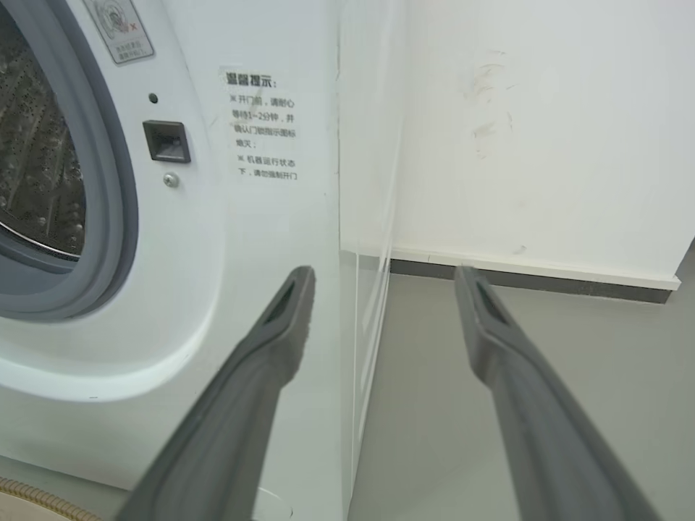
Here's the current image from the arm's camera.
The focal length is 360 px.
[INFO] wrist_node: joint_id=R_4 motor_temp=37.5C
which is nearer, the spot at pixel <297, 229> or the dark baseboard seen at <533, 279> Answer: the spot at pixel <297, 229>
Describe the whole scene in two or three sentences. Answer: A white front-loading machine with Chinese text printed on its front stands on a grey floor. To its right is a white wall with some scuff marks and a dark strip along its bottom. Two grey gripper fingers reach in from the bottom of the view.
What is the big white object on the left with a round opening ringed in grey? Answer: It is a front-loading washing machine with its door opening in view.
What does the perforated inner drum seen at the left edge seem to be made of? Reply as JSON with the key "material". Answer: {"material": "metal"}
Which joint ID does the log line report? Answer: R_4
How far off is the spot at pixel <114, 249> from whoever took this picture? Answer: about 0.254 m
